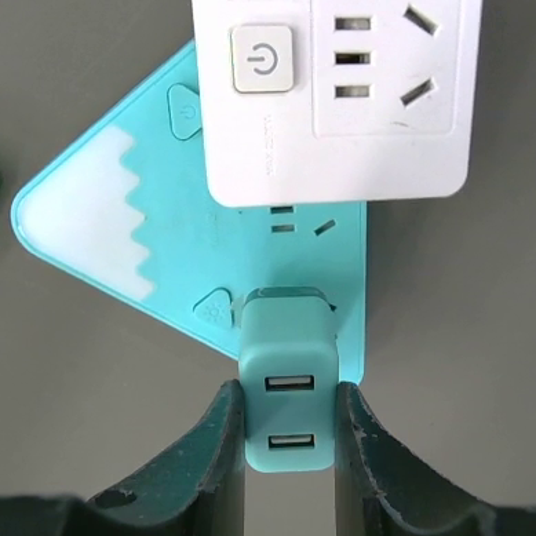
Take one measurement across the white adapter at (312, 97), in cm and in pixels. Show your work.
Real size ≈ 5.7 cm
Opposite edges: (201, 97), (473, 97)
Size in the image = 473 - 201 = 272 px
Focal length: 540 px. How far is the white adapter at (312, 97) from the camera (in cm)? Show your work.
Depth = focal length * real size / size in the image = 540 * 5.7 / 272 = 11.3 cm
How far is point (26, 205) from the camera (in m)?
0.170
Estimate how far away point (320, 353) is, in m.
0.136
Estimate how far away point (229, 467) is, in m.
0.092
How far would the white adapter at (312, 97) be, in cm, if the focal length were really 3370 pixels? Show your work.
Depth = focal length * real size / size in the image = 3370 * 5.7 / 272 = 70.6 cm
